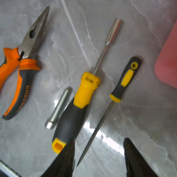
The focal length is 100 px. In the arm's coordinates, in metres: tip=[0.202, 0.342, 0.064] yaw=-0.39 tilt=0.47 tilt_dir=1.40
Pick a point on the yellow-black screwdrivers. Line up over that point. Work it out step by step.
Yellow-black screwdrivers: pixel (80, 104)
Spot straight below the gripper: (101, 123)
Offset right in the image: about -0.026 m
Offset up in the image: about 0.030 m
Image right, in the arm's axes = (cos(yaw), sin(yaw)) = (cos(-0.39), sin(-0.39)) = (0.925, -0.380)
Image up, in the arm's axes = (-sin(yaw), cos(yaw)) = (0.380, 0.925)
Move = offset right * image right + offset up * image up = -0.026 * (0.925, -0.380) + 0.030 * (0.380, 0.925) = (-0.013, 0.038) m
Goal = tip + move = (0.202, 0.342) + (-0.013, 0.038) = (0.189, 0.380) m
Distance to move = sqrt((-0.013)^2 + 0.038^2) = 0.040 m
Already lined up (within 0.02 m)? 0.040 >= 0.02, so no
